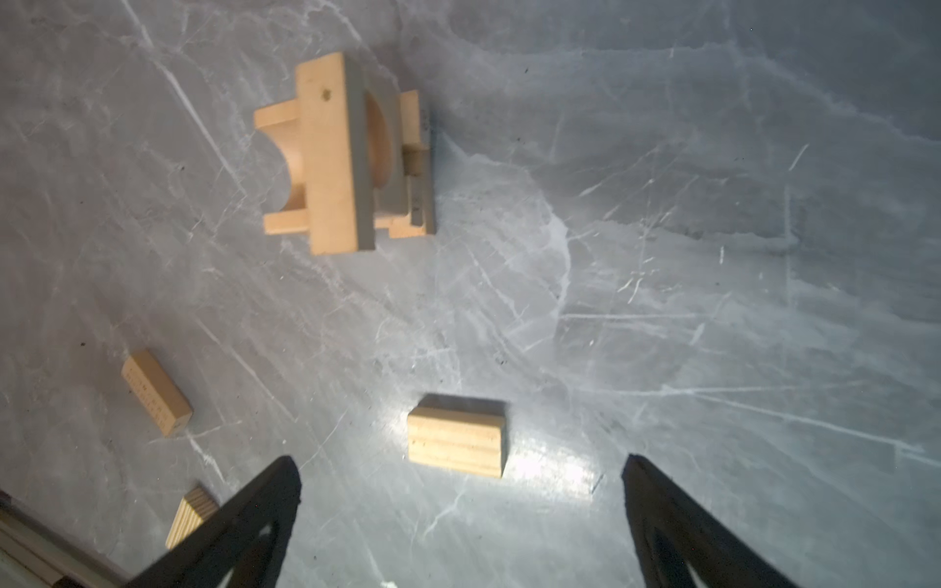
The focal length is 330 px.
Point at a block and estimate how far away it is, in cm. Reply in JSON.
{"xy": [164, 403], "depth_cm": 28.5}
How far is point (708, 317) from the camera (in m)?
0.162
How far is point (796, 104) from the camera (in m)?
0.144
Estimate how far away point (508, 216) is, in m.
0.189
